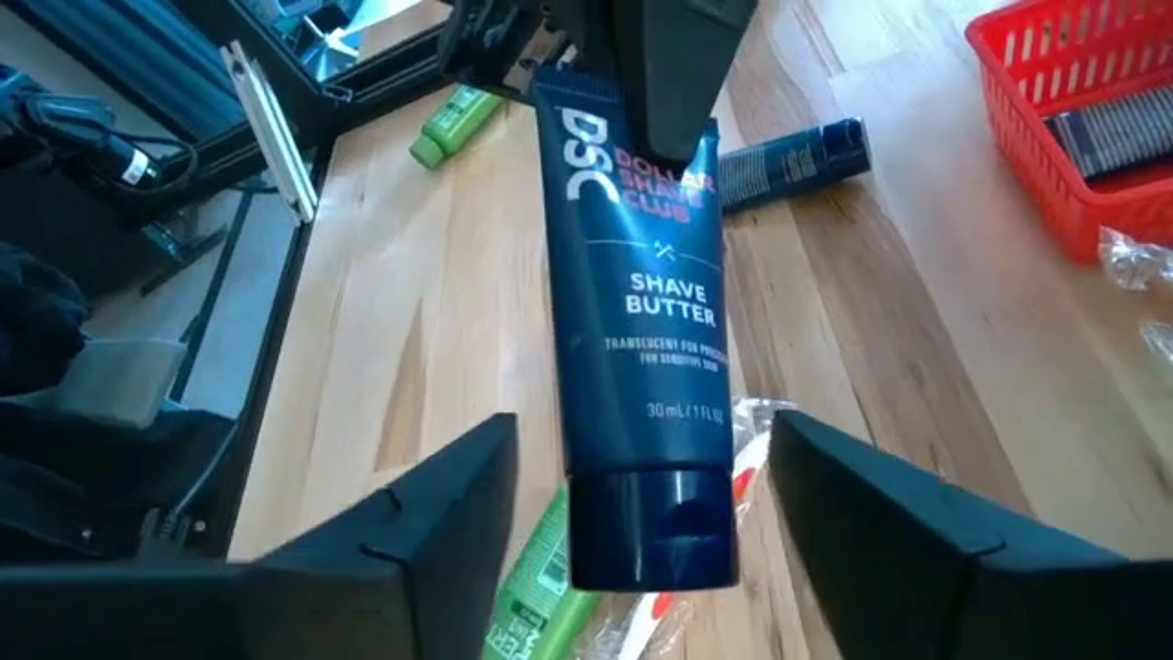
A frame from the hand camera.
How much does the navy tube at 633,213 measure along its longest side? 9.1 cm
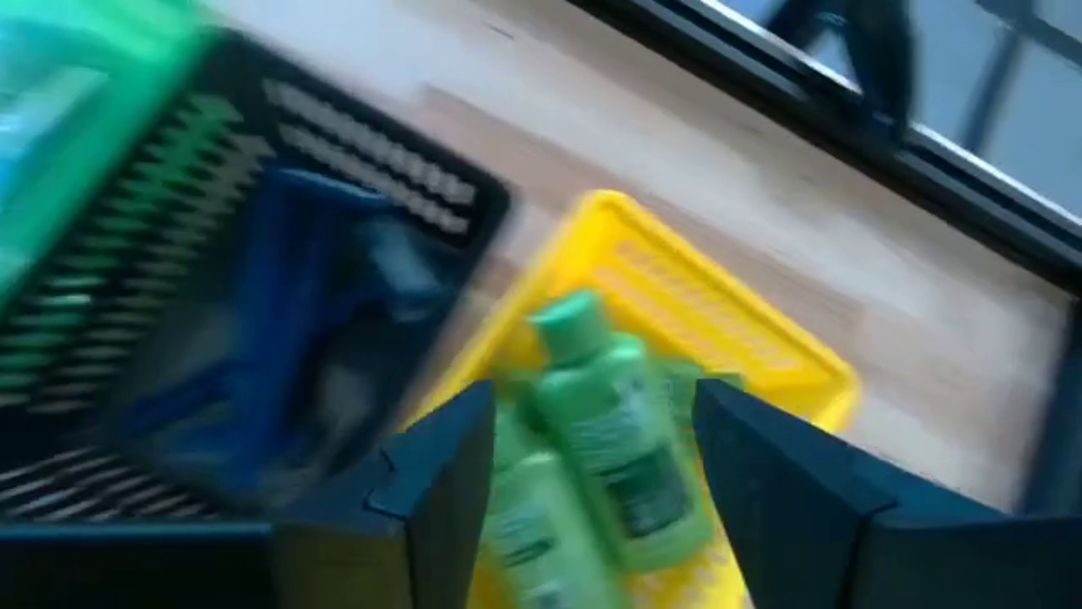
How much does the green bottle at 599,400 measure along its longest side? 9.2 cm
